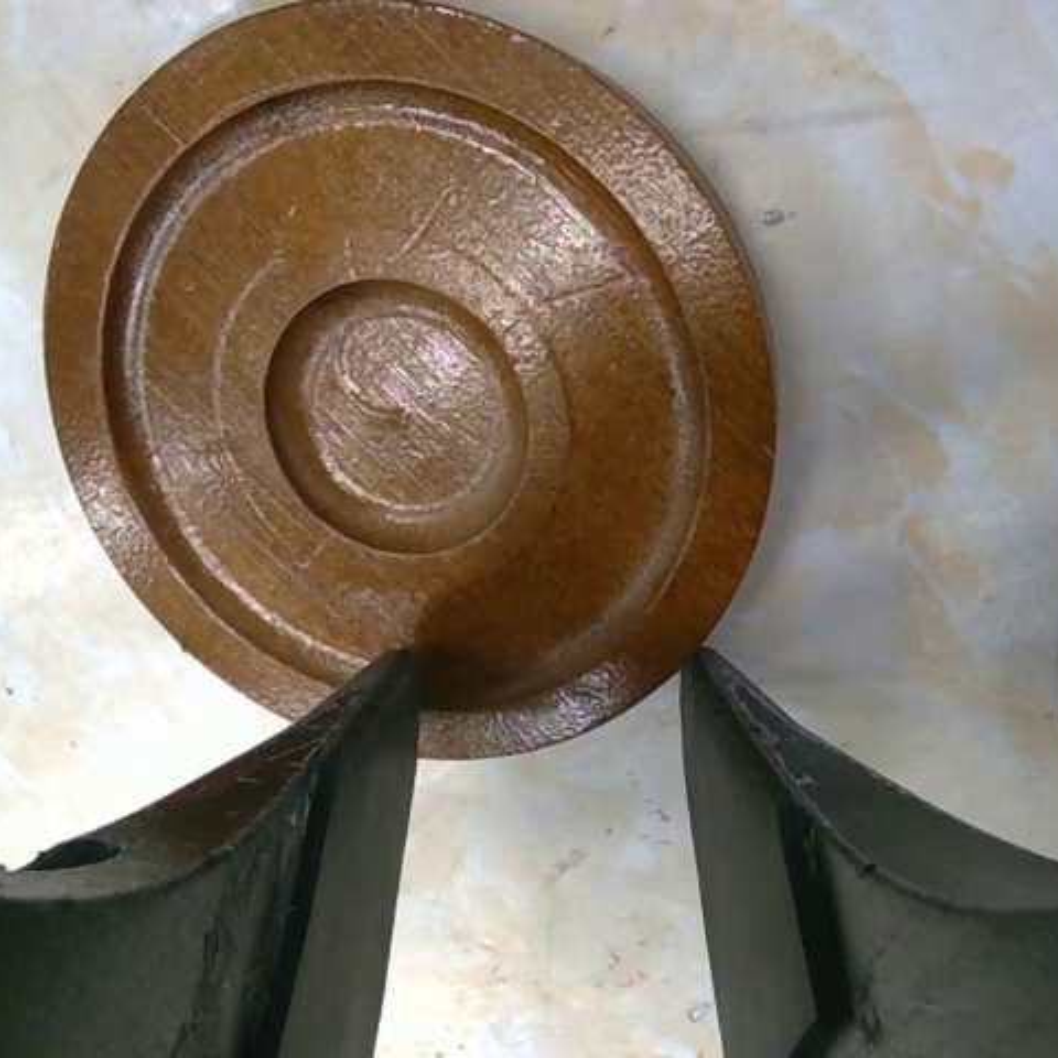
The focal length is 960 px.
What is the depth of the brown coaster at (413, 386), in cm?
14.1
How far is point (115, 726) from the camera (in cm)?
18.3
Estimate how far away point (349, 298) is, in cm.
13.7
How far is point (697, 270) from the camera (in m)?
0.123
